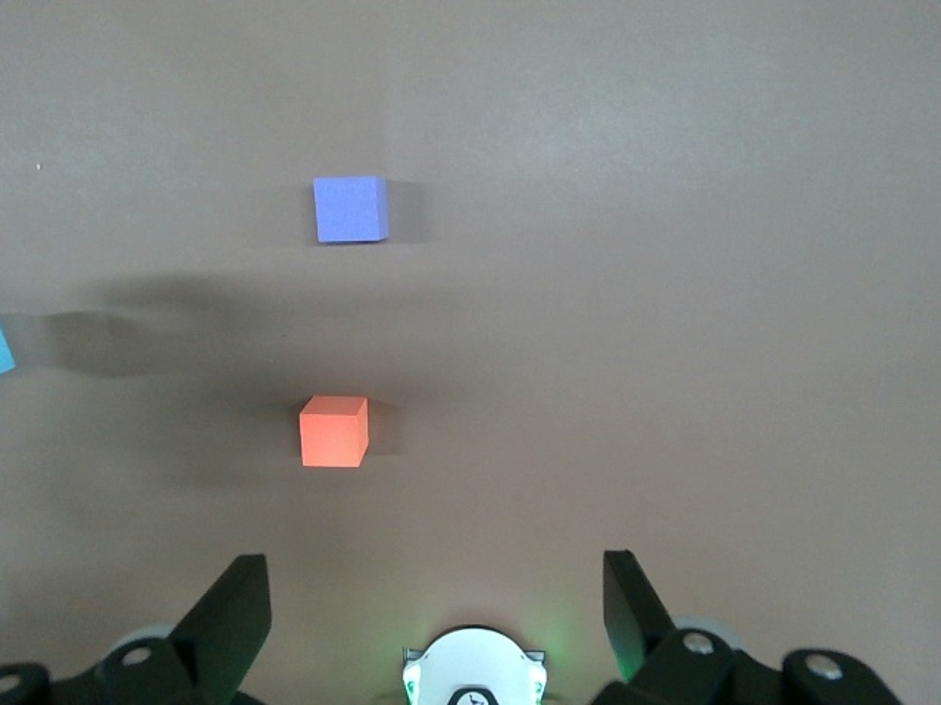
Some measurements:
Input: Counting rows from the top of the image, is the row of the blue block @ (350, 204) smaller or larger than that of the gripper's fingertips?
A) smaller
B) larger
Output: A
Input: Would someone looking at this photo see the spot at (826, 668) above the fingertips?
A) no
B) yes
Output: A
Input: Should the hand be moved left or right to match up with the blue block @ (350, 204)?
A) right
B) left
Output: B
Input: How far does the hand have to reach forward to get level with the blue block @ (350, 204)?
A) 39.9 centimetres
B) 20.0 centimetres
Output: A
